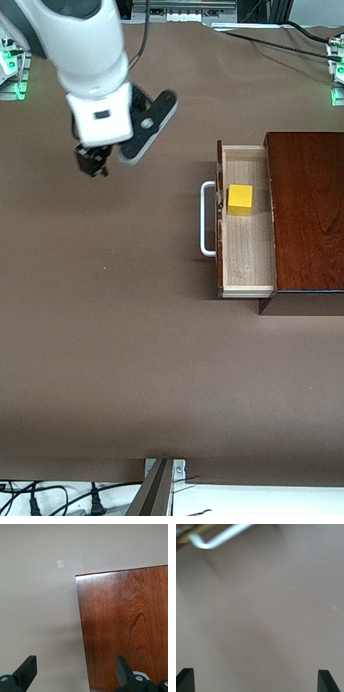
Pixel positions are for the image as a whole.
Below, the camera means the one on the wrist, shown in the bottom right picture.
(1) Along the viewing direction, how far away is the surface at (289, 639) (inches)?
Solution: 19.7 in.
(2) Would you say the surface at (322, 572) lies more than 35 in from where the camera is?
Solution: No.
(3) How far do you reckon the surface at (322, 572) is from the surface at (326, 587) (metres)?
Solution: 0.035 m.
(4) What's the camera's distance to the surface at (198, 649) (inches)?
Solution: 21.0 in.
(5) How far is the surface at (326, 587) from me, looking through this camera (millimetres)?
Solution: 467 mm.
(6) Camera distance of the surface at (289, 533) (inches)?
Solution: 17.9 in.
